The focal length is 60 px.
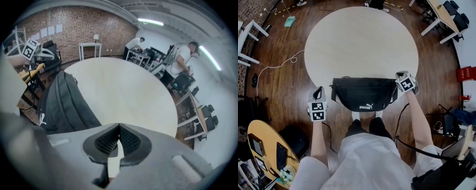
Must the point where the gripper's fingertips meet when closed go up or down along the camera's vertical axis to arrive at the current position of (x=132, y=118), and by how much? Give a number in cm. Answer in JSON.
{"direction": "down", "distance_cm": 5.4}

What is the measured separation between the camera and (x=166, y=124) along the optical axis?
0.846 feet

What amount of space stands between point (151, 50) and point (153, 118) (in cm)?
452.1

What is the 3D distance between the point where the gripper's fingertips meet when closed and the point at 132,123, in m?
0.153

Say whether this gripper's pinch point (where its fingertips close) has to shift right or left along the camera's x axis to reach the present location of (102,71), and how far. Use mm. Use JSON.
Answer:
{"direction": "left", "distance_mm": 133}

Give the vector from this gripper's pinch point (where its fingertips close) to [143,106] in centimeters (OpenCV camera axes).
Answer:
(13.8, 1.3, 19.3)

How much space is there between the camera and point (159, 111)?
12.13 inches

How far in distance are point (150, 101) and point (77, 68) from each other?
60.0 cm

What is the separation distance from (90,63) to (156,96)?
2.135ft

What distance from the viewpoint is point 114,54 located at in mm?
3077

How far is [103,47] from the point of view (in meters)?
2.340

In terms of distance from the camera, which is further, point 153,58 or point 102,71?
point 153,58

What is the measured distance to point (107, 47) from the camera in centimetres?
245.3

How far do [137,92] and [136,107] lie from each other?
0.118 m

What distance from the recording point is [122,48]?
118.87 inches

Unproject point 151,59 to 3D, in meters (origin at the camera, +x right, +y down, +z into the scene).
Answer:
(2.203, -2.566, 3.271)

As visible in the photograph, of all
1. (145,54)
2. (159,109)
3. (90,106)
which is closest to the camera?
(90,106)

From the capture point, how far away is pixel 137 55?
297.8cm

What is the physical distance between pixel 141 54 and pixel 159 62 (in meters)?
0.872

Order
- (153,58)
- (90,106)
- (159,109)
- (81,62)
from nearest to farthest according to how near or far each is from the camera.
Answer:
(90,106)
(159,109)
(81,62)
(153,58)

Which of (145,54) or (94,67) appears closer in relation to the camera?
(94,67)

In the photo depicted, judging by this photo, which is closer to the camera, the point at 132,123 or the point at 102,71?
the point at 132,123

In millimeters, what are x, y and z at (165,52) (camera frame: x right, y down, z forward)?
(2823, -2632, 2379)

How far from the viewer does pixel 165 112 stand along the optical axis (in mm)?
312

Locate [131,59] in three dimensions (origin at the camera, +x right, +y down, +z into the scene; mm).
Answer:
(772, -2416, 3413)

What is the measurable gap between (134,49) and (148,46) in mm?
1966

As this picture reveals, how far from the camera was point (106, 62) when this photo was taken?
0.535 m
